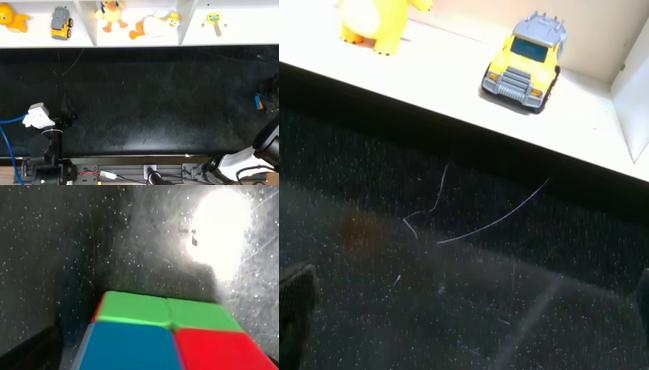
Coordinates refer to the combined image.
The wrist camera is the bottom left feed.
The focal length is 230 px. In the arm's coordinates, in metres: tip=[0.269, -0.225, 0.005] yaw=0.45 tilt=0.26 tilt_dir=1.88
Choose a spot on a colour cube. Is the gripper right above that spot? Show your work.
Colour cube: pixel (166, 342)
Spot straight below the gripper: (143, 331)
Gap right in the picture ≈ 0.006 m
Gap up in the picture ≈ 0.016 m, ignoring height (the point only appears below the landing spot because of the viewpoint)
Picture right, in the arm's axes = (cos(yaw), sin(yaw)) = (cos(0.45), sin(0.45)) = (0.900, 0.435)
Picture up, in the arm's axes = (-sin(yaw), cos(yaw)) = (-0.435, 0.900)
Move = gap right × picture right + gap up × picture up = 0.006 × (0.900, 0.435) + 0.016 × (-0.435, 0.900) = (-0.002, 0.017) m
Target = tip + move = (0.269, -0.225) + (-0.002, 0.017) = (0.267, -0.208) m
Length of the move = √((-0.002)² + 0.017²) = 0.017 m
Lined up (within 0.02 m)? 0.017 < 0.02, so yes
